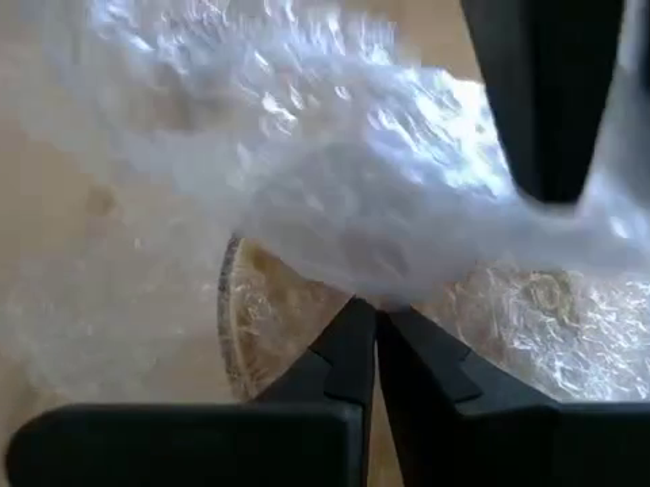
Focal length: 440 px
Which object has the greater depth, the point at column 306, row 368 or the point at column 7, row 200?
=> The point at column 7, row 200 is more distant.
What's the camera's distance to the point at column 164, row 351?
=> Depth: 15.3 centimeters.
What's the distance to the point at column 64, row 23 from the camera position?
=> It's roughly 19.9 centimeters from the lens.
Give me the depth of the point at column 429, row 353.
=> 7.2 centimeters or so.
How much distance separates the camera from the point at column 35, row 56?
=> Close to 19.2 centimeters.
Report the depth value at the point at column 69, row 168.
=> Maybe 17.7 centimeters.
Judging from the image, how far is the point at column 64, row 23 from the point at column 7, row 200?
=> I get 8.7 centimeters.
